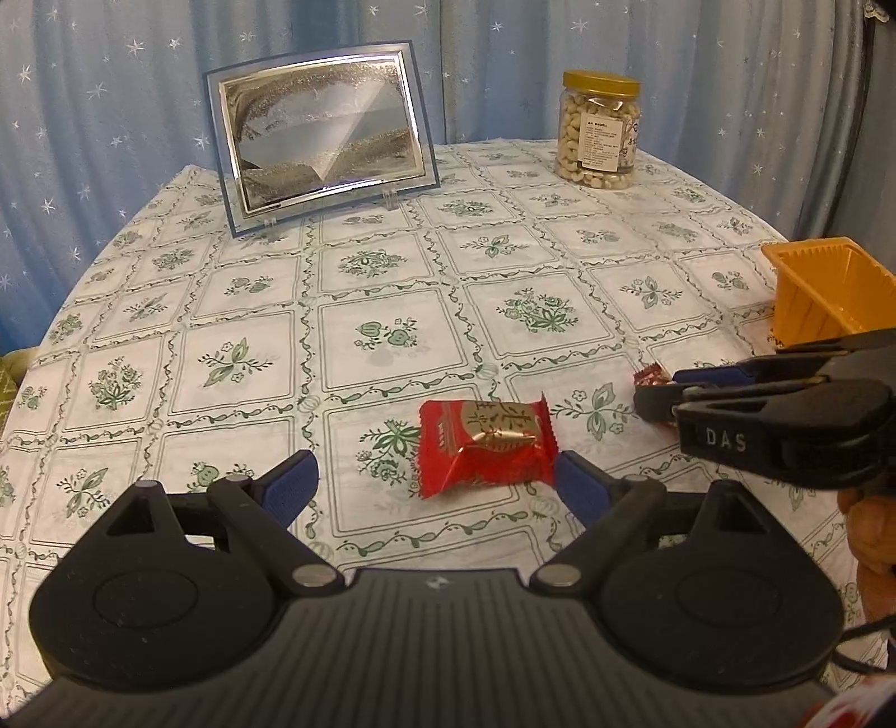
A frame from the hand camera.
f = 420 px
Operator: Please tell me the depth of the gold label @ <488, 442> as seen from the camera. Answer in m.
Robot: Around 0.172 m
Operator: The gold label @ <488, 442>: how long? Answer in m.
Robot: Around 0.034 m
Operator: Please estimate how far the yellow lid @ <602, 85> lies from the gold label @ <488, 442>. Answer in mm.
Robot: Around 429 mm
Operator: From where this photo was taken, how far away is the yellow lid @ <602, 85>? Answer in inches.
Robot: Around 14.7 in
